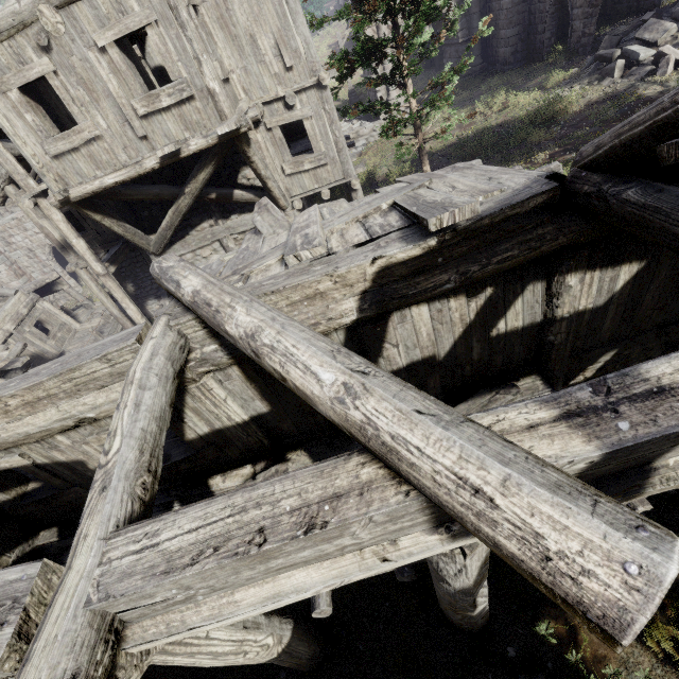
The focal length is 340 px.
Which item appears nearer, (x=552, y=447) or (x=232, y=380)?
(x=552, y=447)

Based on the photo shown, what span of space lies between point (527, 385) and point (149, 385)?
5.16 m

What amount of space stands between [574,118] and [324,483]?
53.4 ft

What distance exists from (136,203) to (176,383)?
990 centimetres

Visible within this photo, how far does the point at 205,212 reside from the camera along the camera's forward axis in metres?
11.0

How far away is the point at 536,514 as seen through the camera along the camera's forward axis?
1.24 meters

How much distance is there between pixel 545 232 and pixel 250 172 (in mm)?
9223

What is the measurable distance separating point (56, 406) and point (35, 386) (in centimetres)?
39

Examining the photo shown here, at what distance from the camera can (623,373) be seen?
6.00 feet

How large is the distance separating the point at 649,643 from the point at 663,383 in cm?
424

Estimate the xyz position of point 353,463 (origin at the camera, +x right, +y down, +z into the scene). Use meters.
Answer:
(0.08, 0.71, 1.96)

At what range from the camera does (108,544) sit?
2045 mm

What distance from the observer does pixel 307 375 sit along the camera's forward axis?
207 centimetres

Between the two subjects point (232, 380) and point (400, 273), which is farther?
point (232, 380)

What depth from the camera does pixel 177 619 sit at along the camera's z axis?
2057 mm

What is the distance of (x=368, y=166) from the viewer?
1942 cm

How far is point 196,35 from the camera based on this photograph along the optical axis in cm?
686

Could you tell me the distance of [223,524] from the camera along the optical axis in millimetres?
1922

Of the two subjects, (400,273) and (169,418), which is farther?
(400,273)

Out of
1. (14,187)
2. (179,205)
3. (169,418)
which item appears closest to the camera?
(169,418)

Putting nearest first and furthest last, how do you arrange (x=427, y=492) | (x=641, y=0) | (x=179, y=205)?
(x=427, y=492), (x=179, y=205), (x=641, y=0)

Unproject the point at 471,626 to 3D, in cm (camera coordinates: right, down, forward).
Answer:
(161, 351, 415)

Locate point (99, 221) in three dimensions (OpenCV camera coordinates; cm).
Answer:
(-664, -327, 938)
